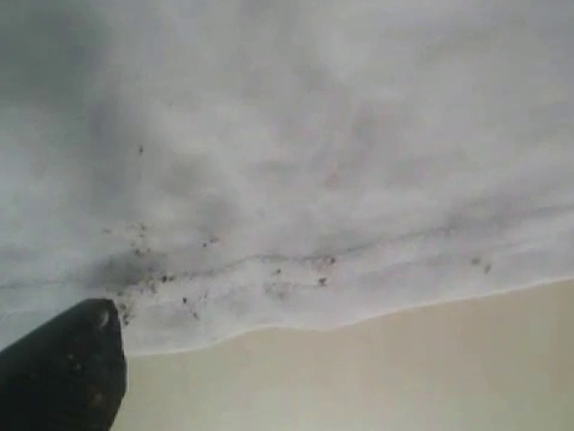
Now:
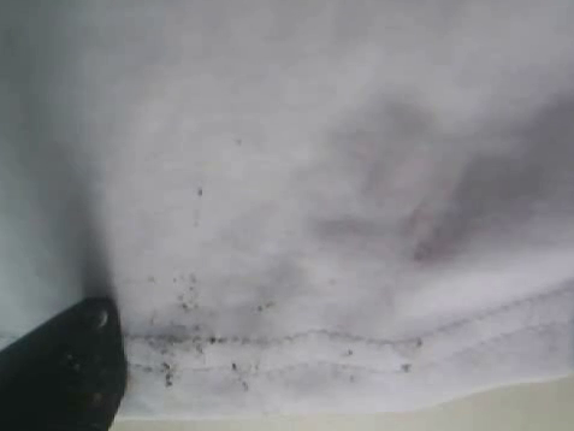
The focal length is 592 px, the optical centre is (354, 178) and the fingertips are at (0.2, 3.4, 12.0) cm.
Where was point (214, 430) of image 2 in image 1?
[168, 361]
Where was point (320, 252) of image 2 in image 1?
[248, 190]
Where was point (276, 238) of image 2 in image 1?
[210, 183]
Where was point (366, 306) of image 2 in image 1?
[289, 230]
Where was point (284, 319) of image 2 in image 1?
[225, 251]
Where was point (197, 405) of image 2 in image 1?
[152, 340]
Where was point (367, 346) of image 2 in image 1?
[292, 263]
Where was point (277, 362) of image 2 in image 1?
[222, 289]
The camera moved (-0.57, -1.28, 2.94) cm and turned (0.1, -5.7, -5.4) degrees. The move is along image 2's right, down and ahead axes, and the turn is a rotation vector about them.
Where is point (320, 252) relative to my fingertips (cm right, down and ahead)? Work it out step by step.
In image 1: (248, 190)
Lens distortion: small
Corrected for the turn = (248, 190) rotated by (-0.1, 5.7, 5.4) degrees = (307, 184)
Parallax in y = 184 - 252 = -68 px
Pixels from centre = 184 - 178 = 6 px
Depth = (focal length × move down - pixels from centre × move ahead) / parallax = (592 × (-1.28) - 6 × 2.94) / (-68) = (-757.76 - 17.64) / (-68) = -775.4 / (-68) = 11.4 cm
Right of the camera = (x - centre x) × depth / focal length = (320 - 354) × 11.4 / 592 = -0.7 cm
Down from the camera = (y - centre y) × depth / focal length = (252 - 178) × 11.4 / 592 = 1.4 cm
From the fingertips = (right, down, depth) - fingertips = (-0.7, 1.4, 11.4) - (0.2, 3.4, 12.0) = (-0.9, -2.0, -0.6) cm
If I closed now, would that point be between the fingertips? no
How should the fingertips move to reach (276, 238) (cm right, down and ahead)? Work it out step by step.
In image 1: (210, 183)
Lens distortion: small
Corrected for the turn = (210, 183) rotated by (-0.1, 5.7, 5.4) degrees = (271, 173)
Parallax in y = 173 - 238 = -65 px
Pixels from centre = 173 - 178 = -5 px
Depth = (focal length × move down - pixels from centre × move ahead) / parallax = (592 × (-1.28) - (-5) × 2.94) / (-65) = (-757.76 - (-14.7)) / (-65) = -743.06 / (-65) = 11.4 cm
Right of the camera = (x - centre x) × depth / focal length = (276 - 354) × 11.4 / 592 = -1.5 cm
Down from the camera = (y - centre y) × depth / focal length = (238 - 178) × 11.4 / 592 = 1.2 cm
From the fingertips = (right, down, depth) - fingertips = (-1.5, 1.2, 11.4) - (0.2, 3.4, 12.0) = (-1.7, -2.2, -0.6) cm
If I closed now, would that point be between the fingertips? no
